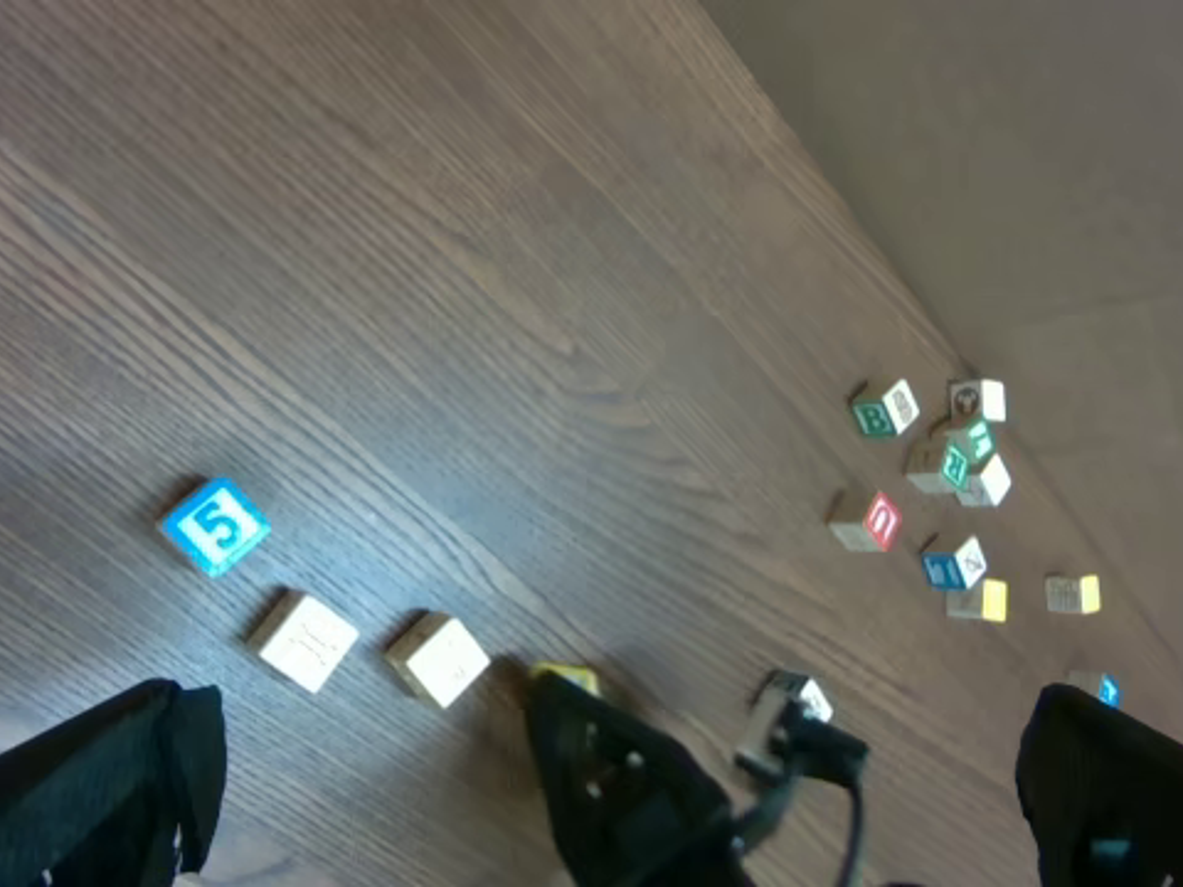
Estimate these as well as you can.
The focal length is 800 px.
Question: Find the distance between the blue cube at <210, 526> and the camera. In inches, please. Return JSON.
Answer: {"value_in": 12.3}

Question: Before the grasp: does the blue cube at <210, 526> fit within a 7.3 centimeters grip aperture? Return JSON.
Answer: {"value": true}

